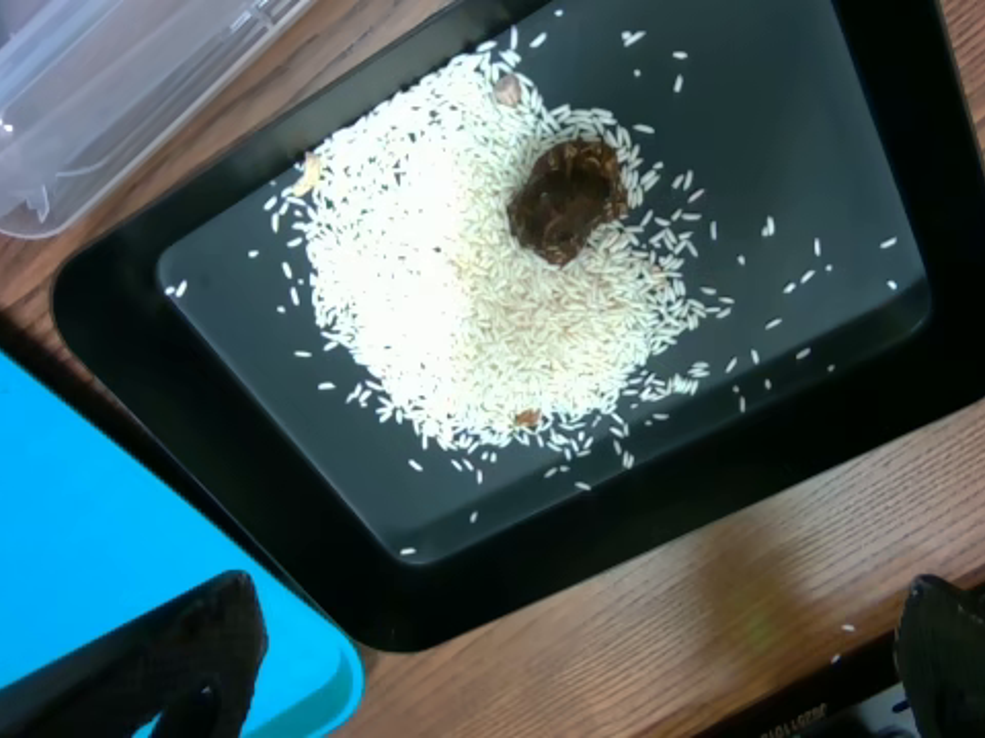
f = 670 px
Operator: How much does the wrist need to advance for the fingertips to be even with the black tray at pixel (x=918, y=341)? Use cm.
Robot: 16.5 cm ahead.
Operator: Relative to my fingertips, how far to the side is the black tray at pixel (x=918, y=341)? Use cm.
Robot: Approximately 13.0 cm to the right.
